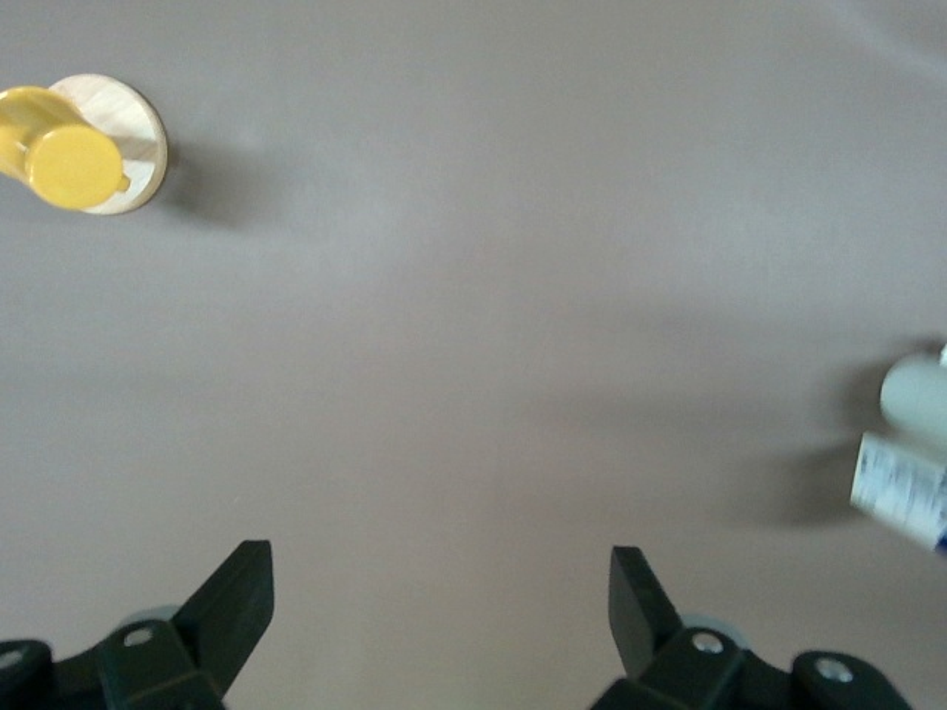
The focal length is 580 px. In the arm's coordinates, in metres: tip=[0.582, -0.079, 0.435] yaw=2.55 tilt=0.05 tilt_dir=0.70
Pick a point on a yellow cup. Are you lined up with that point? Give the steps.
Yellow cup: at (67, 161)
Going straight down, the gripper lands at: (474, 364)
Error right in the image ≈ -0.293 m
Error up in the image ≈ 0.178 m
Image right, in the arm's axes = (cos(yaw), sin(yaw)) = (cos(2.55), sin(2.55)) = (-0.830, 0.558)
Image up, in the arm's axes = (-sin(yaw), cos(yaw)) = (-0.558, -0.830)
Move = error right * image right + error up * image up = -0.293 * (-0.830, 0.558) + 0.178 * (-0.558, -0.830) = (0.144, -0.311) m
New position = tip + move = (0.582, -0.079) + (0.144, -0.311) = (0.726, -0.390) m
Length of the move = sqrt(0.144^2 + (-0.311)^2) = 0.343 m
Lined up (within 0.02 m)? 0.343 >= 0.02, so no
